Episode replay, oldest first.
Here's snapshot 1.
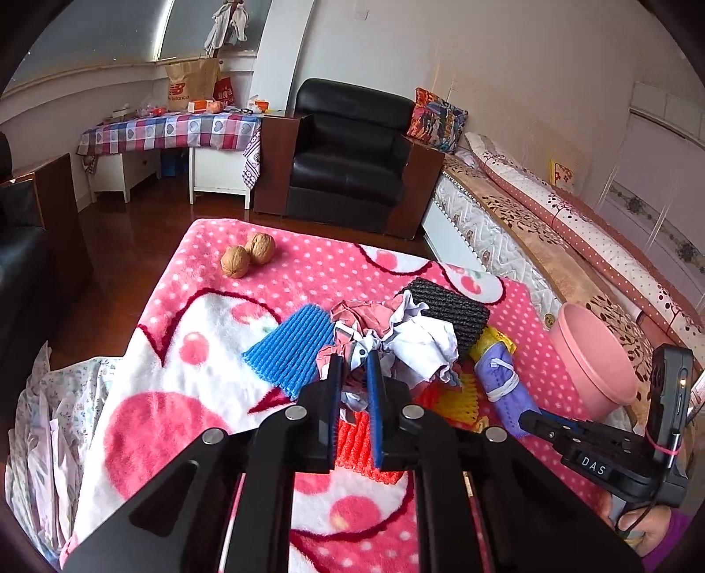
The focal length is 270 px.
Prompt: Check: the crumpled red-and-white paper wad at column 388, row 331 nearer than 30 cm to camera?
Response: yep

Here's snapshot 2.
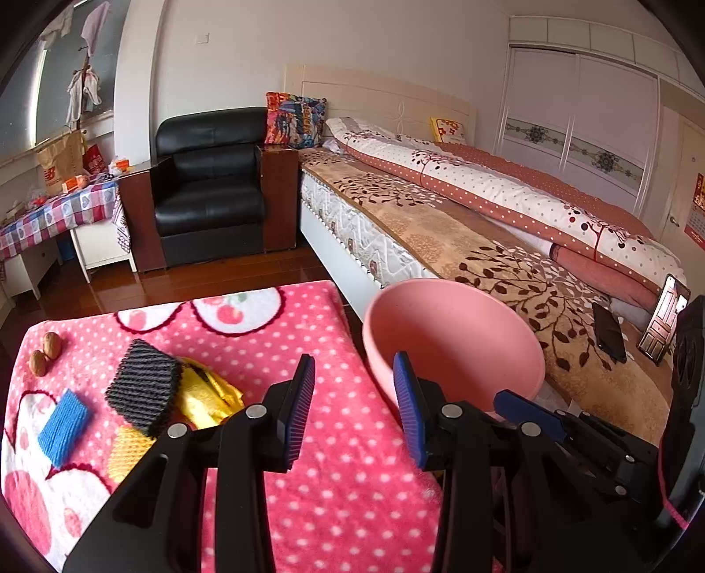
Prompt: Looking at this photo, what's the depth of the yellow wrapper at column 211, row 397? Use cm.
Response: 19.6 cm

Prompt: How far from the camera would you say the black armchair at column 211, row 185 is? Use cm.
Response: 121.8 cm

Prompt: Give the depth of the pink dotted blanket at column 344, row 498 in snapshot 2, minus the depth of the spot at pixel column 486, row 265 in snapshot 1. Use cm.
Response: -72.3 cm

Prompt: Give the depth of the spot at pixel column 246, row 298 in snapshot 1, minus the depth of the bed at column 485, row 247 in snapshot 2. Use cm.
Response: -27.0 cm

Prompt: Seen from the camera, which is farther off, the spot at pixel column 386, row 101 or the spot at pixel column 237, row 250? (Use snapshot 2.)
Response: the spot at pixel column 386, row 101

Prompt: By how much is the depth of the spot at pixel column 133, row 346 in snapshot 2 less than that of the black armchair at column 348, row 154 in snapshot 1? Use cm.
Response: 114.0 cm

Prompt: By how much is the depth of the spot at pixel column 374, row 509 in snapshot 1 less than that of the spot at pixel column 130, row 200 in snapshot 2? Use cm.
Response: 74.8 cm

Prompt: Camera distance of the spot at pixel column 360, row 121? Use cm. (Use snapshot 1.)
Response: 147.2 cm

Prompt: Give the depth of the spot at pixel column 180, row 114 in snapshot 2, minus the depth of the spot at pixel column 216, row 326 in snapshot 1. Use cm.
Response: 101.5 cm

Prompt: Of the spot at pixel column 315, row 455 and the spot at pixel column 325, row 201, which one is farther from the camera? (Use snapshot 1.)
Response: the spot at pixel column 325, row 201

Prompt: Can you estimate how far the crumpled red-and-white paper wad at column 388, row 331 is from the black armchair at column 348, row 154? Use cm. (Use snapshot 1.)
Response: 142.7 cm

